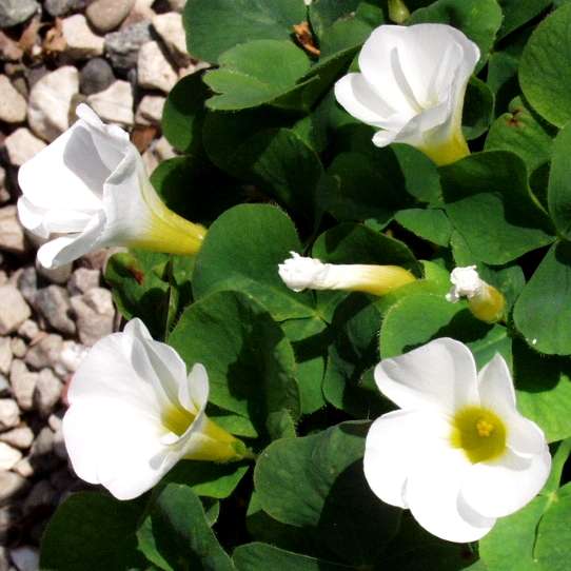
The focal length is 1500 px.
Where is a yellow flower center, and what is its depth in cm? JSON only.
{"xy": [478, 433], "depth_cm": 26.4}
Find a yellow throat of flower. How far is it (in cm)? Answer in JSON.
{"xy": [208, 437], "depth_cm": 28.2}
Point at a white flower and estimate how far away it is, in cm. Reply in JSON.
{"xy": [453, 441], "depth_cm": 26.7}
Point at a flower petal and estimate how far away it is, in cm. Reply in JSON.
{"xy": [116, 447], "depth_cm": 28.1}
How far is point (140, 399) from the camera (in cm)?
28.4
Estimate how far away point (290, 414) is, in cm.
29.2
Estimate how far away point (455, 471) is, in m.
0.262
